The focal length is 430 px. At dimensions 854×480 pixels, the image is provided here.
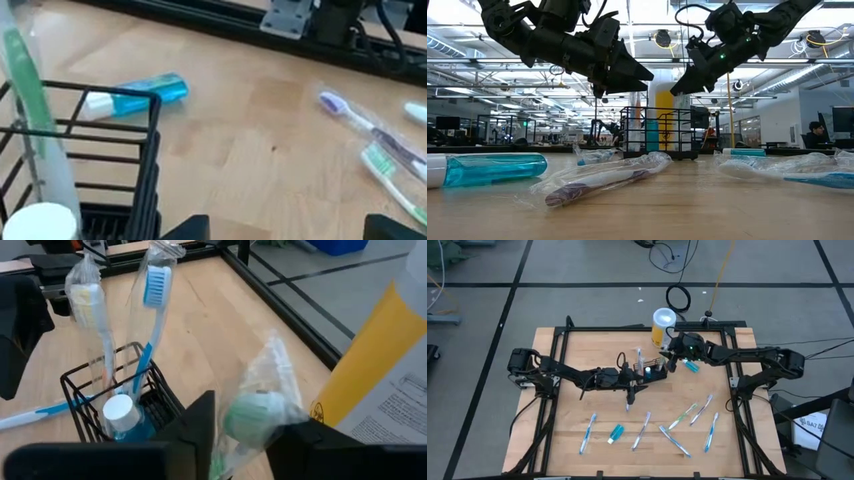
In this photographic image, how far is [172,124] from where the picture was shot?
0.369m

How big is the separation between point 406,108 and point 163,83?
23.9 centimetres

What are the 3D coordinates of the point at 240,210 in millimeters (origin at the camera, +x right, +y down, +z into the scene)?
(19, 63, 295)

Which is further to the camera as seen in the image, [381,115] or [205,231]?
[381,115]

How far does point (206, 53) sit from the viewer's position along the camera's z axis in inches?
19.11

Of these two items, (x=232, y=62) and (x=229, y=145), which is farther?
(x=232, y=62)

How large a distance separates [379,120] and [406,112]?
42 mm

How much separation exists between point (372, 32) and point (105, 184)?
0.425m

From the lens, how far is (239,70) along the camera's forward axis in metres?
0.462

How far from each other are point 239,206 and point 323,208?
0.062m

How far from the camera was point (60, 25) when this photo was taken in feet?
1.622

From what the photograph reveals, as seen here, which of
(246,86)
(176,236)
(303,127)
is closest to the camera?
(176,236)

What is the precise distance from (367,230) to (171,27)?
45.9 cm

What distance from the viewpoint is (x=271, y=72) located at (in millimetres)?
469

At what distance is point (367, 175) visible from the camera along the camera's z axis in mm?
342

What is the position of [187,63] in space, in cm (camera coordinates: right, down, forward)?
(-2.6, -5.8, 46.2)

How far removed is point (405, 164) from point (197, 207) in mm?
185

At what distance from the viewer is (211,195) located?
305 mm

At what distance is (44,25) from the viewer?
0.489m

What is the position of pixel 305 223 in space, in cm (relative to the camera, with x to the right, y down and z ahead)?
(6.4, 7.2, 29.2)

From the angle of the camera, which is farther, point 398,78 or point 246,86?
point 398,78

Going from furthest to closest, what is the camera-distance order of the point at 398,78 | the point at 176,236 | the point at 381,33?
1. the point at 381,33
2. the point at 398,78
3. the point at 176,236

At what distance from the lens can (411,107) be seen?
41.7 centimetres
